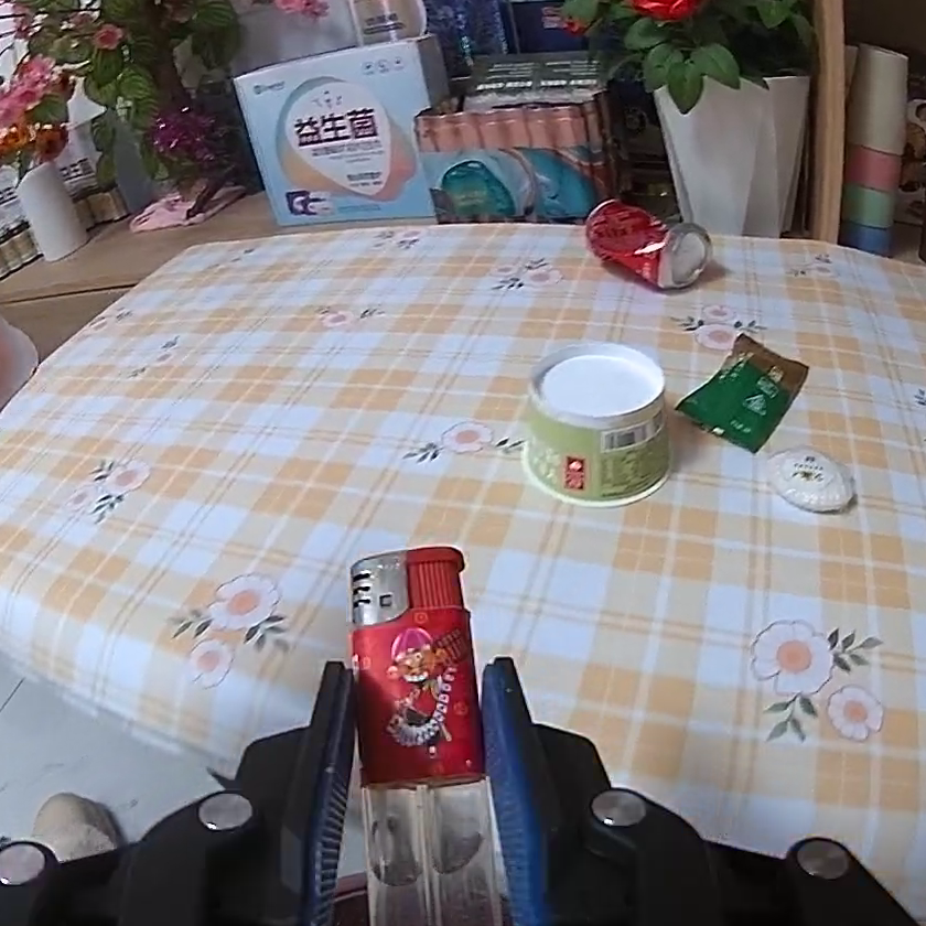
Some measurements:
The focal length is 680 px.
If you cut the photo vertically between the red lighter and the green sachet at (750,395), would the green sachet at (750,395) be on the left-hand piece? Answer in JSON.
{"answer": "no"}
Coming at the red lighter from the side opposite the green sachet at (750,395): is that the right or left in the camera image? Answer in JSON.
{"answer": "left"}
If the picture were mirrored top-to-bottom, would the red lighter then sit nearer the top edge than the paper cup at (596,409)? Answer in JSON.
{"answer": "yes"}
